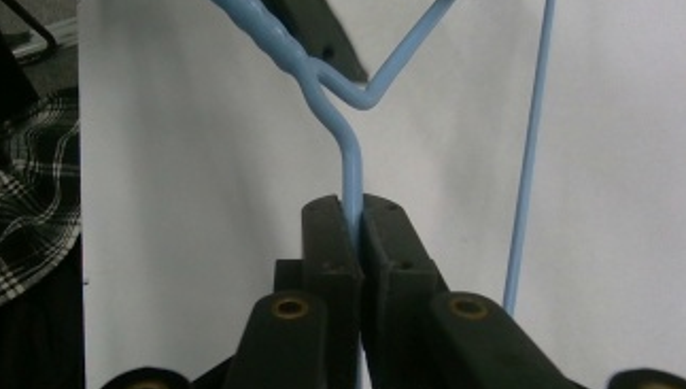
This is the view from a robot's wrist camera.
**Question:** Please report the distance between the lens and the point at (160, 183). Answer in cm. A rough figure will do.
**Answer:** Its depth is about 24 centimetres.

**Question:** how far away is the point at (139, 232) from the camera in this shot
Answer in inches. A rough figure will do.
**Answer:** Its depth is about 9 inches.

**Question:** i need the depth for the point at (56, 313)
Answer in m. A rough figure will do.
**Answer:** The depth is 0.26 metres.

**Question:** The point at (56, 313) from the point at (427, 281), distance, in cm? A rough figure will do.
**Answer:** Just about 26 centimetres.

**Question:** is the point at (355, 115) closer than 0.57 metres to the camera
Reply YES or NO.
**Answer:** YES

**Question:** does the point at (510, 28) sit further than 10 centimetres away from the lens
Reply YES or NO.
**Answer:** YES

